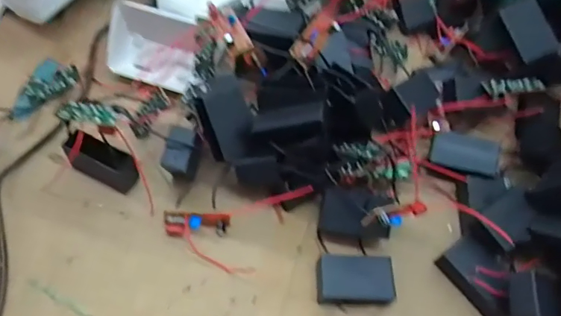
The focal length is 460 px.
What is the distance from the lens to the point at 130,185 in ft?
1.07

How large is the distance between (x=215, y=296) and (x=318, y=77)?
0.536 ft

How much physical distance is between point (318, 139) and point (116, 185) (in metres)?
0.15

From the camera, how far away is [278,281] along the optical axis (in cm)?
30.5

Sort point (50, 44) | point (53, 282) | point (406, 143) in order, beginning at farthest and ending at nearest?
1. point (50, 44)
2. point (406, 143)
3. point (53, 282)

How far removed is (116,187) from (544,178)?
11.70 inches

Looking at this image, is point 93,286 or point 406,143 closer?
point 93,286

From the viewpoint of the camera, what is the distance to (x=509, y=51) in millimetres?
382

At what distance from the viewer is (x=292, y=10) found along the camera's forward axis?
0.36 meters

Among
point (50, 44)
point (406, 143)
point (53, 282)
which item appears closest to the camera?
point (53, 282)

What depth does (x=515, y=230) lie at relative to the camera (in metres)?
0.31

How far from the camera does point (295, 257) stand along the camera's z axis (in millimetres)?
315

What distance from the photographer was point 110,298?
286 mm

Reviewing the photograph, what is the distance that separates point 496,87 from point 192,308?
0.28 m

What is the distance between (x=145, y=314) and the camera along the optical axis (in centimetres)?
28.3

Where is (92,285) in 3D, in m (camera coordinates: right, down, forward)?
(-0.118, 0.081, 0.290)

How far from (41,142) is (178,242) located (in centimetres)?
13.1

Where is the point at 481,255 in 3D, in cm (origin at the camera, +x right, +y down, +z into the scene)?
(13.3, 6.5, 30.5)

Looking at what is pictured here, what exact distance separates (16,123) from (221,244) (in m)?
0.18

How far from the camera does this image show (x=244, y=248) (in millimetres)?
315

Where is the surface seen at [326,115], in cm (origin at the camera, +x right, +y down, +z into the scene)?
(2.9, -2.7, 29.3)

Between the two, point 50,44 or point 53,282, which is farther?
point 50,44

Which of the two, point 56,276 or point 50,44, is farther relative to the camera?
point 50,44
